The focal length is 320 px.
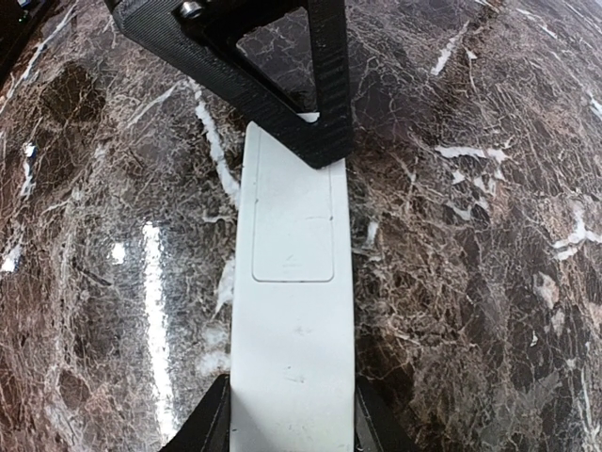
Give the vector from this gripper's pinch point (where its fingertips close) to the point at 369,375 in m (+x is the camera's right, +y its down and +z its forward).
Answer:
(0.026, -0.002, 0.006)

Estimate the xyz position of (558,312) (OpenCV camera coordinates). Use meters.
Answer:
(0.112, 0.036, 0.101)

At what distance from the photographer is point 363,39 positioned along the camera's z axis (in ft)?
0.542

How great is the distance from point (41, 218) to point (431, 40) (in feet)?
0.798

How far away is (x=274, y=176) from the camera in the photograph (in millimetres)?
105

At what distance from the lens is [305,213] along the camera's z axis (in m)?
0.099

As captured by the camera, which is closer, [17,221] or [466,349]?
[466,349]

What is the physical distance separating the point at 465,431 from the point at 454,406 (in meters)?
0.011

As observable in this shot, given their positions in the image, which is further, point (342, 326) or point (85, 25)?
point (85, 25)

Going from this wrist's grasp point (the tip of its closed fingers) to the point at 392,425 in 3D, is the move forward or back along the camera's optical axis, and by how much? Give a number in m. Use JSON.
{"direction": "back", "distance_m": 0.030}

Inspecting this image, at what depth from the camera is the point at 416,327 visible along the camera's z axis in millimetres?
105

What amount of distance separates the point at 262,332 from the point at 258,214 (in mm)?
36

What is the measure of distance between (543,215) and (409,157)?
7.1 cm

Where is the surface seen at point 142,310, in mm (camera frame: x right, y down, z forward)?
(-57, 32, 111)

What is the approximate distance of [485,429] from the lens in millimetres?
87

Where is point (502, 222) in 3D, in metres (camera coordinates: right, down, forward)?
(0.090, -0.002, 0.117)

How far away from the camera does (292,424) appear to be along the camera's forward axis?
0.077m

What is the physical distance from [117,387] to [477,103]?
0.697 feet

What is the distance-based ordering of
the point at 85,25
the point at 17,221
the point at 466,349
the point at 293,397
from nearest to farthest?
1. the point at 293,397
2. the point at 466,349
3. the point at 17,221
4. the point at 85,25

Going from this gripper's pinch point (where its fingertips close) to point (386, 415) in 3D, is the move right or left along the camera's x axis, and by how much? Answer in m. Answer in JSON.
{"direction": "right", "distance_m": 0.023}

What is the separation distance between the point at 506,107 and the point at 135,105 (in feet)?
0.667

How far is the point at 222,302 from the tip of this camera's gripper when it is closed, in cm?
4.0

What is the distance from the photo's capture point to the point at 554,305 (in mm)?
102

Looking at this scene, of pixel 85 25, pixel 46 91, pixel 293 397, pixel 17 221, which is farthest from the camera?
pixel 85 25

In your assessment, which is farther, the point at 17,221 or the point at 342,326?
the point at 17,221

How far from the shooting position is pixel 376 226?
0.393ft

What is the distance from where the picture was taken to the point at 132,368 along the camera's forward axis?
0.337 feet
